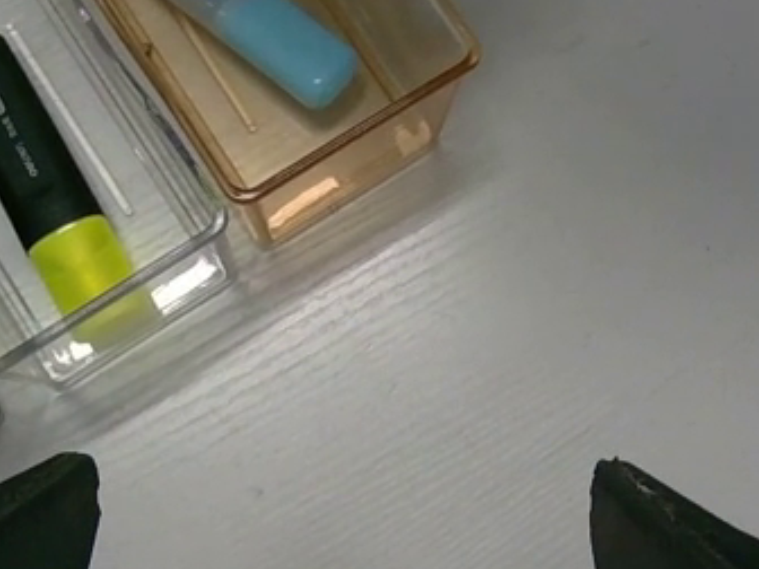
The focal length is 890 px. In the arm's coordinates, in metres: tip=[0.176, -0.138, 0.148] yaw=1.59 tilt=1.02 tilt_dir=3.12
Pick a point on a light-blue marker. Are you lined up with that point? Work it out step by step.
Light-blue marker: at (249, 16)
Where the gripper would land if it went straight down: (328, 486)
Offset right in the picture ≈ -0.027 m
Offset up in the picture ≈ 0.150 m
Picture right, in the arm's axes = (cos(yaw), sin(yaw)) = (cos(1.59), sin(1.59)) = (-0.019, 1.000)
Picture up, in the arm's axes = (-sin(yaw), cos(yaw)) = (-1.000, -0.019)
Move = offset right × picture right + offset up × picture up = -0.027 × (-0.019, 1.000) + 0.150 × (-1.000, -0.019) = (-0.149, -0.030) m
Target = tip + move = (0.176, -0.138) + (-0.149, -0.030) = (0.027, -0.168) m
Distance to move = √((-0.149)² + (-0.030)²) = 0.152 m
Lined up (within 0.02 m)? 0.152 ≥ 0.02, so no
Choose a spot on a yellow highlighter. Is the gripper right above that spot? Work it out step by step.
Yellow highlighter: at (75, 249)
Where the gripper would land if it went straight down: (328, 486)
Offset right in the picture ≈ -0.081 m
Offset up in the picture ≈ 0.073 m
Picture right, in the arm's axes = (cos(yaw), sin(yaw)) = (cos(1.59), sin(1.59)) = (-0.019, 1.000)
Picture up, in the arm's axes = (-sin(yaw), cos(yaw)) = (-1.000, -0.019)
Move = offset right × picture right + offset up × picture up = -0.081 × (-0.019, 1.000) + 0.073 × (-1.000, -0.019) = (-0.071, -0.082) m
Target = tip + move = (0.176, -0.138) + (-0.071, -0.082) = (0.105, -0.220) m
Distance to move = √((-0.071)² + (-0.082)²) = 0.108 m
Lined up (within 0.02 m)? 0.108 ≥ 0.02, so no
